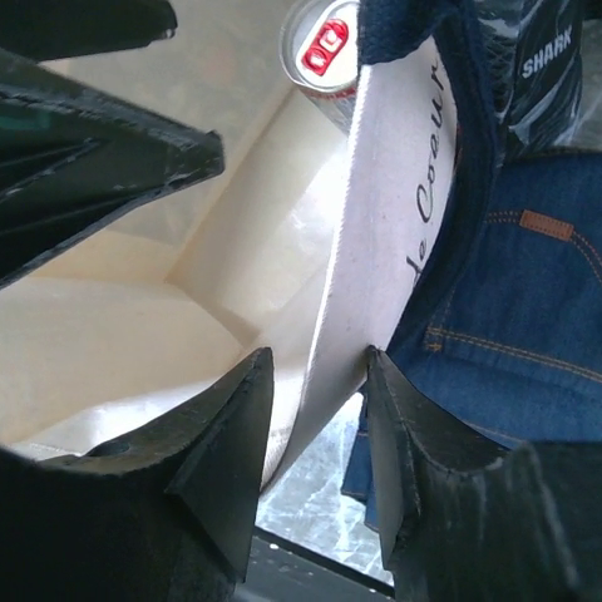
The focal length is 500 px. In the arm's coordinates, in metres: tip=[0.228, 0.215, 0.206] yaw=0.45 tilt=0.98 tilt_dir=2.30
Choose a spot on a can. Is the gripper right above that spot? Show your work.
Can: at (319, 30)
Going straight down, the gripper lands at: (431, 340)
Error right in the image ≈ -0.028 m
Error up in the image ≈ 0.142 m
Image right, in the arm's axes = (cos(yaw), sin(yaw)) = (cos(0.45), sin(0.45)) = (0.900, 0.435)
Image up, in the arm's axes = (-sin(yaw), cos(yaw)) = (-0.435, 0.900)
Move = error right × image right + error up × image up = -0.028 × (0.900, 0.435) + 0.142 × (-0.435, 0.900) = (-0.087, 0.116) m
New position = tip + move = (0.228, 0.215) + (-0.087, 0.116) = (0.141, 0.331) m
Length of the move = √((-0.087)² + 0.116²) = 0.145 m
Lined up (within 0.02 m)? 0.145 ≥ 0.02, so no
